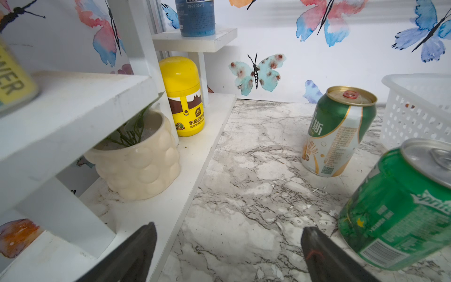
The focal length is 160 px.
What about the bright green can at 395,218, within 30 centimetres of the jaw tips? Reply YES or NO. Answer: YES
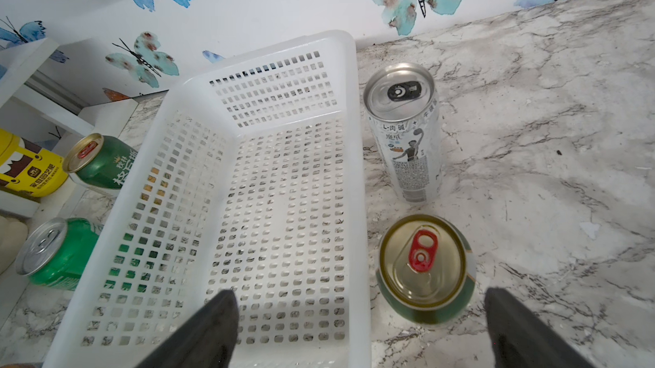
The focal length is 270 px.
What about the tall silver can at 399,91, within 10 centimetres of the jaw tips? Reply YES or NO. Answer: NO
